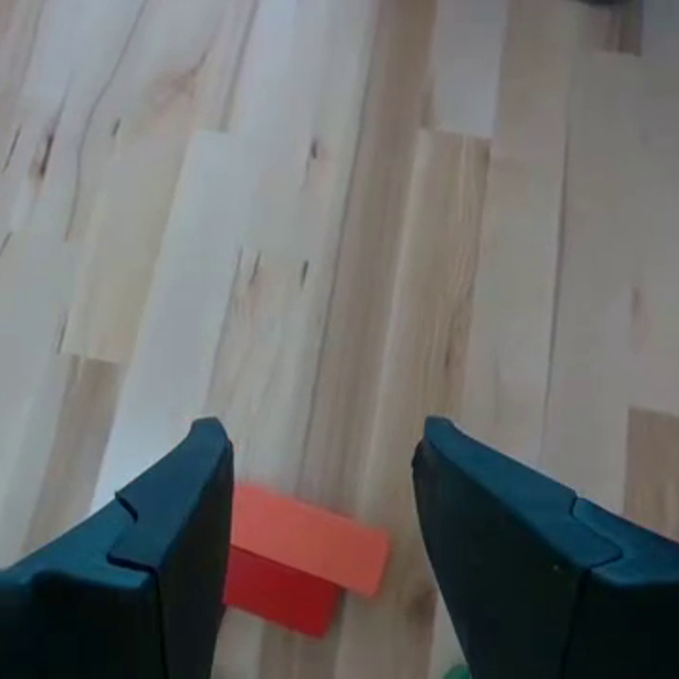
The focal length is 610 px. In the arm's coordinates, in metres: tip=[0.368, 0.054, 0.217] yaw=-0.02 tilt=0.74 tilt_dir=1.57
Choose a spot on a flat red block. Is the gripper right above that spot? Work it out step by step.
Flat red block: pixel (281, 593)
Where the gripper would land: (295, 539)
Error right in the image ≈ -0.007 m
Error up in the image ≈ -0.023 m
Image right, in the arm's axes = (cos(yaw), sin(yaw)) = (cos(-0.02), sin(-0.02)) = (1.000, -0.020)
Image up, in the arm's axes = (-sin(yaw), cos(yaw)) = (0.020, 1.000)
Move = error right * image right + error up * image up = -0.007 * (1.000, -0.020) + (-0.023) * (0.020, 1.000) = (-0.007, -0.023) m
Goal = tip + move = (0.368, 0.054) + (-0.007, -0.023) = (0.361, 0.031) m
Length of the move = sqrt((-0.007)^2 + (-0.023)^2) = 0.024 m
Lined up (within 0.02 m)? 0.024 >= 0.02, so no
